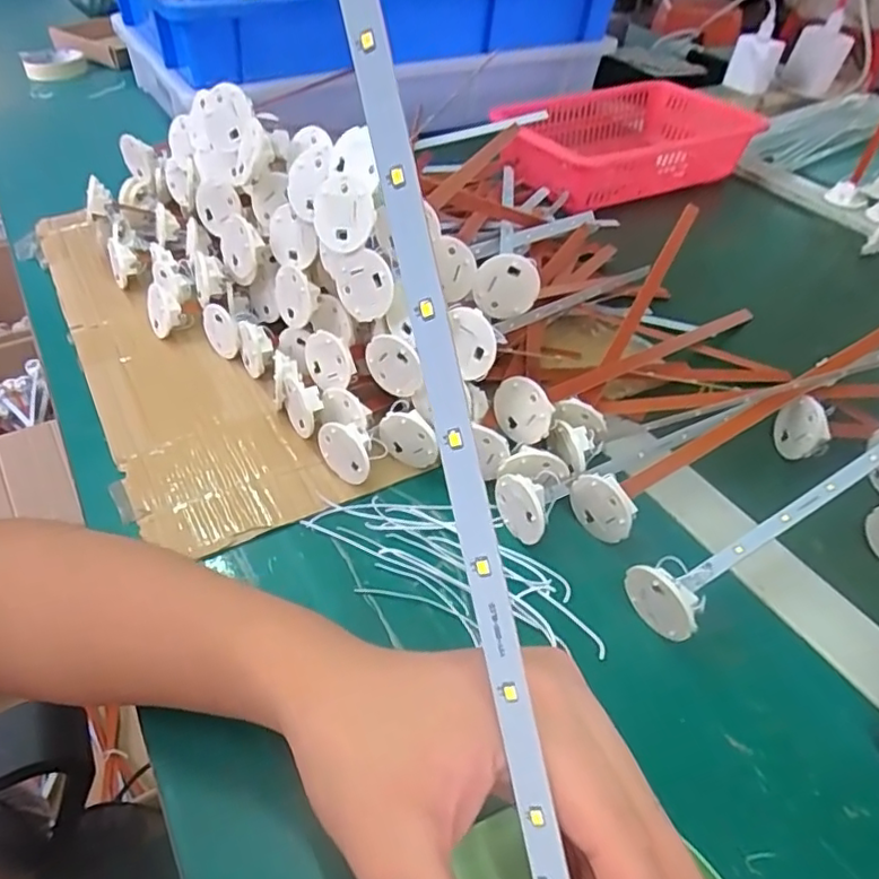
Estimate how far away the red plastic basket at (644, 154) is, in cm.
68.9
